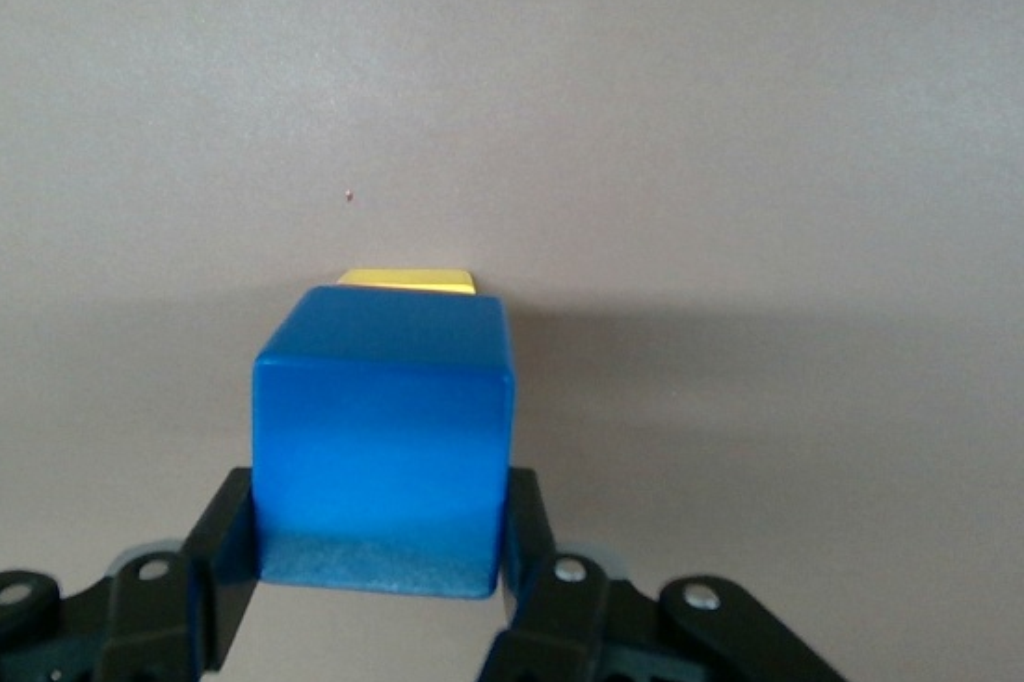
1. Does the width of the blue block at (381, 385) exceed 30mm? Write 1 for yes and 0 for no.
1
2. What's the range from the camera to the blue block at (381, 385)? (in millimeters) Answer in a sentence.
It's roughly 136mm from the lens.
